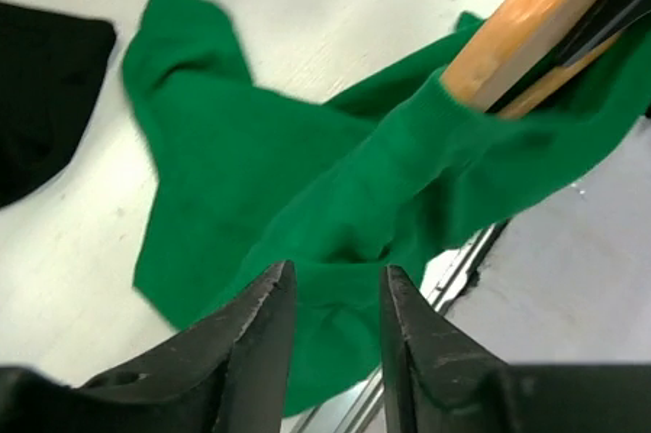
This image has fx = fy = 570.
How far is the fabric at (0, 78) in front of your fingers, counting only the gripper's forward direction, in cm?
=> 27.2 cm
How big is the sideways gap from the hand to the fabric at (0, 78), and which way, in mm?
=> 272 mm left
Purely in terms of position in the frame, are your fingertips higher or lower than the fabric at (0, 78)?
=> lower
